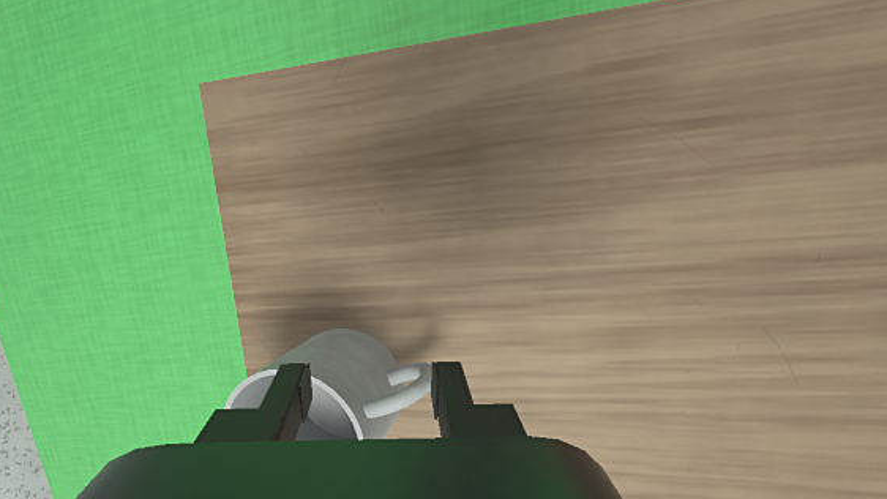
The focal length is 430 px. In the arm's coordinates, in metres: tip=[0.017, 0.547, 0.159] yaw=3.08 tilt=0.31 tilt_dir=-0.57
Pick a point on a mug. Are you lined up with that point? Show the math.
Mug: pixel (349, 381)
Spot straight below the gripper: (430, 310)
Gap right in the image ~ -0.032 m
Gap up in the image ~ -0.027 m
Image right, in the arm's axes = (cos(yaw), sin(yaw)) = (cos(3.08), sin(3.08)) = (-0.998, 0.062)
Image up, in the arm's axes = (-sin(yaw), cos(yaw)) = (-0.062, -0.998)
Move = gap right * image right + gap up * image up = -0.032 * (-0.998, 0.062) + (-0.027) * (-0.062, -0.998) = (0.034, 0.025) m
New position = tip + move = (0.017, 0.547) + (0.034, 0.025) = (0.051, 0.572) m
Length of the move = sqrt(0.034**2 + 0.025**2) = 0.042 m
Lined up (within 0.02 m)? 0.042 >= 0.02, so no
